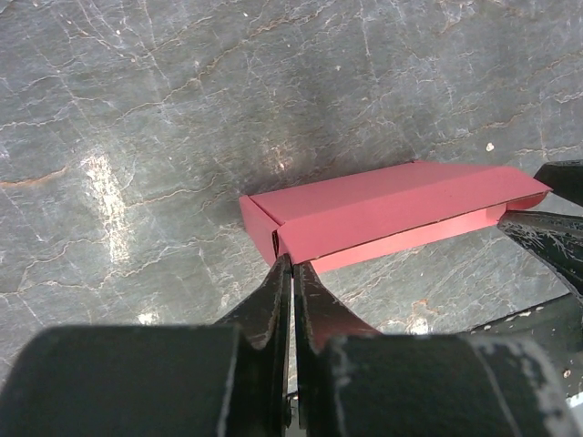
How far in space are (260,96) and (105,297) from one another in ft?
0.493

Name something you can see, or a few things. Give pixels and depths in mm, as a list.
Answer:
- paper box (392, 214): 152 mm

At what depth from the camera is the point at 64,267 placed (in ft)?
0.654

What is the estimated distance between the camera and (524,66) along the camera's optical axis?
0.872 feet

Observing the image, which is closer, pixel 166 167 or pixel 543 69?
pixel 166 167

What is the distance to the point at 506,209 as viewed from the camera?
0.550ft

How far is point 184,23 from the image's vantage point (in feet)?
0.634

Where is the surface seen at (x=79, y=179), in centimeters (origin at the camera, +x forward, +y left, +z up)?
(19.3, 11.9, 2.2)

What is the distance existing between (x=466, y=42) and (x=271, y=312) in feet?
0.819

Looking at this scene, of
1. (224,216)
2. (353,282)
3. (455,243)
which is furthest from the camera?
(455,243)

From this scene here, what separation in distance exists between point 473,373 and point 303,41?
0.720 feet

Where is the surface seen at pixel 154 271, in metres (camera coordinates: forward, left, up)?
(0.215, 0.086, -0.032)

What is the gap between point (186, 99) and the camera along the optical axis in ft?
0.660

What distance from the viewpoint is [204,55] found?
19.9cm

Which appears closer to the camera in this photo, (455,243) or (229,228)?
(229,228)

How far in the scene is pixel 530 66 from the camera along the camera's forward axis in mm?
268

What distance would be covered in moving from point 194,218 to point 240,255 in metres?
0.038

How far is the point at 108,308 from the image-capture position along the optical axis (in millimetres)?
211
